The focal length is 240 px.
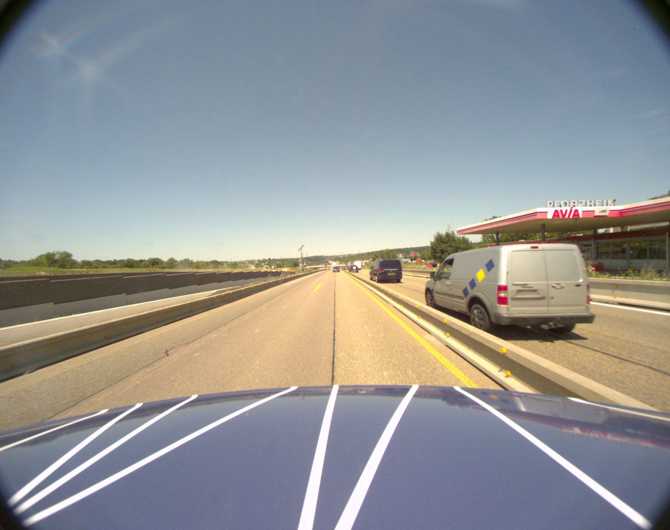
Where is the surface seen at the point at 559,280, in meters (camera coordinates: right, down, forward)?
(3.19, 0.18, 3.36)

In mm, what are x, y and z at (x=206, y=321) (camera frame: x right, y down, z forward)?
(-4376, 1798, 7911)

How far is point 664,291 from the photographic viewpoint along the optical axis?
639 cm

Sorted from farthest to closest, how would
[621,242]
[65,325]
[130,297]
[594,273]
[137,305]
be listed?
1. [130,297]
2. [137,305]
3. [621,242]
4. [65,325]
5. [594,273]

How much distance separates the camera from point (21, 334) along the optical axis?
1912 centimetres

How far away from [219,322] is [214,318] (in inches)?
40.6

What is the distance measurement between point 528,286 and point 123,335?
8600mm

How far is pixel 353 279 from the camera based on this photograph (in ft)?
81.3

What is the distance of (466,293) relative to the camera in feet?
17.2

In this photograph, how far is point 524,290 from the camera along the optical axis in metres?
3.72

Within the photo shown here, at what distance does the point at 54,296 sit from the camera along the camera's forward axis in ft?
100

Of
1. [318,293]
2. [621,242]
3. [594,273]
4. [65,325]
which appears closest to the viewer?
[594,273]

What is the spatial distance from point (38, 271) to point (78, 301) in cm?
6853

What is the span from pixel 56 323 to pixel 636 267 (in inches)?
1512

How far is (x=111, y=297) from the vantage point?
3769 centimetres

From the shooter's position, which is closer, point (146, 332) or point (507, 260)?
point (507, 260)

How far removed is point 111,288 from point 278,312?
148ft

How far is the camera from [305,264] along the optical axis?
1998 inches

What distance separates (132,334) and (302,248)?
146 feet

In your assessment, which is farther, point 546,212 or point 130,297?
point 130,297

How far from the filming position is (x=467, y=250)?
57429mm

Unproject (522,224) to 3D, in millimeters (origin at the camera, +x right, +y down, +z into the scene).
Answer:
(16597, -3858, 21011)

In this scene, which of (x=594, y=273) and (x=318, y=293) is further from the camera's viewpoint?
(x=318, y=293)
